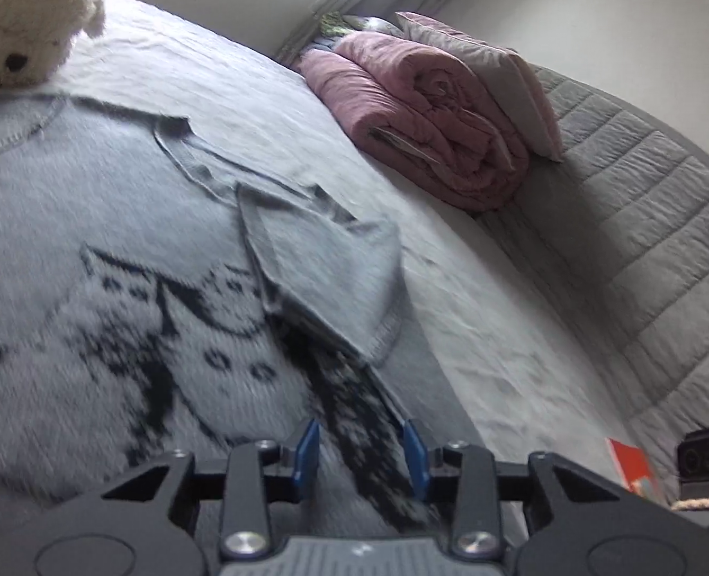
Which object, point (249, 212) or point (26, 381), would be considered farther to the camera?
point (249, 212)

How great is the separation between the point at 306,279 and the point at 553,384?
1.282 feet

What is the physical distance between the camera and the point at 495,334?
455 mm

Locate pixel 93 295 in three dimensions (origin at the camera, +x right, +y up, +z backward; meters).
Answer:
(-0.110, 0.000, -0.141)

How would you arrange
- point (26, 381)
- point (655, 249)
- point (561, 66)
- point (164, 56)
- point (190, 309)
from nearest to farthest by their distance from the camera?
point (26, 381), point (190, 309), point (164, 56), point (655, 249), point (561, 66)

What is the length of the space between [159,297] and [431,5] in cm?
250.2

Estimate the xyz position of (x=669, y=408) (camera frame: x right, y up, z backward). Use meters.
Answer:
(0.613, -0.214, -0.560)

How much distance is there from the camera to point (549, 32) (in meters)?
1.29

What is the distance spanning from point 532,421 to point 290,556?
0.36 meters

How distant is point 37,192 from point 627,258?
990 mm

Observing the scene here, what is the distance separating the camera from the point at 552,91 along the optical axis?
113.6 cm

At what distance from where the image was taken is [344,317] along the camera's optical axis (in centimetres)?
24.6

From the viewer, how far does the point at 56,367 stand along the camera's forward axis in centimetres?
10.8

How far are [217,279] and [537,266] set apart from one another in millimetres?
866

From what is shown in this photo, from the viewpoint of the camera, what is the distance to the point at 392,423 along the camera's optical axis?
0.650 ft

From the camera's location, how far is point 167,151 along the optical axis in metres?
0.27

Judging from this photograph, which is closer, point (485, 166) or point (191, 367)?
point (191, 367)

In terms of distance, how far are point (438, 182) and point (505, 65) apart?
0.34 metres

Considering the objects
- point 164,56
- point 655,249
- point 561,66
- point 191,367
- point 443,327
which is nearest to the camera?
point 191,367

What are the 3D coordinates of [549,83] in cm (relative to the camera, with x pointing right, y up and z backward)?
(68.4, 75.6, -115.7)

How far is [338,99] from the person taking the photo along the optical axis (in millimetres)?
873

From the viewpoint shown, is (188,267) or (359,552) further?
(188,267)

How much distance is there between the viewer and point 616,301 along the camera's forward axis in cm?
72.9
